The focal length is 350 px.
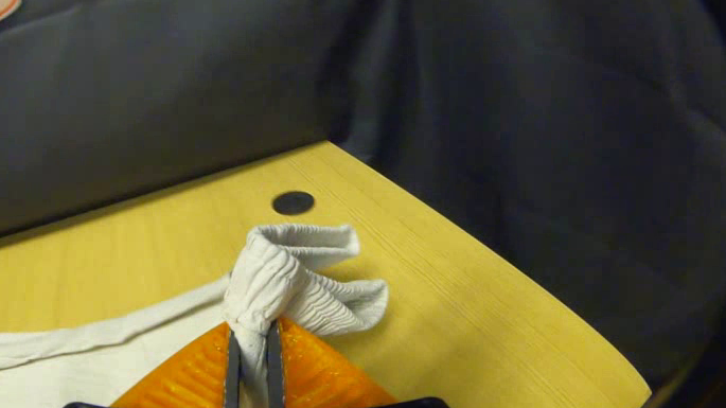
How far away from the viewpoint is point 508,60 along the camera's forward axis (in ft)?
1.919

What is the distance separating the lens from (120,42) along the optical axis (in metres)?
0.293

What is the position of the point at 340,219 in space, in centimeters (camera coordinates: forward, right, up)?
(48.1, -3.1, -2.6)

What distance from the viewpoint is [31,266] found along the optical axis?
0.299m

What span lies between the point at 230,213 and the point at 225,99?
19.8cm

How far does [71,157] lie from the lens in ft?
1.065

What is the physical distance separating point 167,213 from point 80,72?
0.276m

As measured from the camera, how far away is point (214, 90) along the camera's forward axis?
430mm

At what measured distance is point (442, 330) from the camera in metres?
0.335

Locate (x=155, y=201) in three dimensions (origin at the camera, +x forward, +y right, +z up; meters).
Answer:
(0.468, -0.330, 0.000)

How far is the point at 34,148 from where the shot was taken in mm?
277

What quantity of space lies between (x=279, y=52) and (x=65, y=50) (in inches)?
12.72

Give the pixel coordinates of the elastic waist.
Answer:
[288,285]

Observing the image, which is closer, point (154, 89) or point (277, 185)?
point (154, 89)

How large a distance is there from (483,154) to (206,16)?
23.79 inches

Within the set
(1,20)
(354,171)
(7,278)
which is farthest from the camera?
(354,171)

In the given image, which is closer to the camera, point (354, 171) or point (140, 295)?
point (140, 295)

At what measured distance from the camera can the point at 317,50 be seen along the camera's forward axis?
527 millimetres
